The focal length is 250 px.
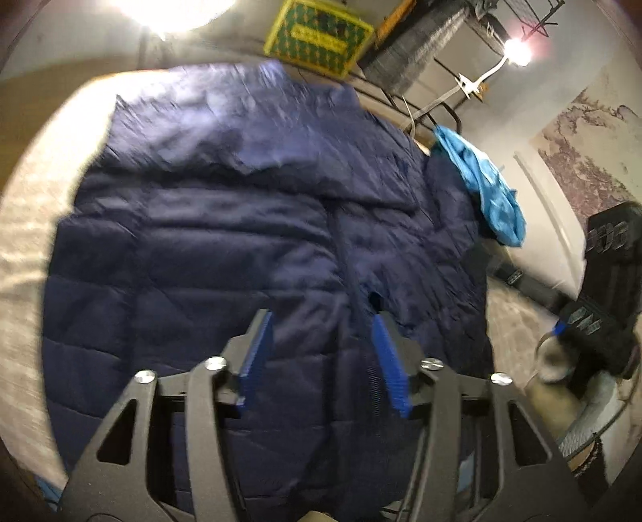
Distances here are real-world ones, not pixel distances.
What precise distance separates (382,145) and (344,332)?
367 millimetres

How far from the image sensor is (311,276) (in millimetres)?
225

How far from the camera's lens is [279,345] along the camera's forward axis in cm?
18.2

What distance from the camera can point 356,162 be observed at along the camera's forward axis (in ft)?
1.152

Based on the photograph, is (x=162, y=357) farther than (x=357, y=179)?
No

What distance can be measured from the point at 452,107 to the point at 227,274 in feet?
4.674

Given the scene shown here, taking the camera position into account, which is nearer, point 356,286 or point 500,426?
point 500,426

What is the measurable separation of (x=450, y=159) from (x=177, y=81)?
0.571 meters

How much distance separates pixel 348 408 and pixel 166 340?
0.490 feet

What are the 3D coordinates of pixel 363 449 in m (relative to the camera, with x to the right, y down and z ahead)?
(0.032, 0.151, 0.147)

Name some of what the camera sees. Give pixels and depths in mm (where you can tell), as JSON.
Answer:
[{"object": "yellow-green box", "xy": [316, 36]}, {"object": "light blue garment", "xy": [486, 185], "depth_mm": 423}, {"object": "pale bedspread", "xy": [28, 249]}, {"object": "large navy quilted puffer jacket", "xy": [225, 240], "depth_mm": 206}]

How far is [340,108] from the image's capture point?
43.7cm

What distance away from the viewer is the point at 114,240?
158 mm

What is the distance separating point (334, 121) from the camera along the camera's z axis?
403 millimetres

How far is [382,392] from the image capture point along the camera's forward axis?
180mm

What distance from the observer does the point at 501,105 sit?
1.045 meters

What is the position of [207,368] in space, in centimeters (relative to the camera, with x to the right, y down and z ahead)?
(-3.8, 3.8, 7.0)

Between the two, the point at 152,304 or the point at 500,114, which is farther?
the point at 500,114
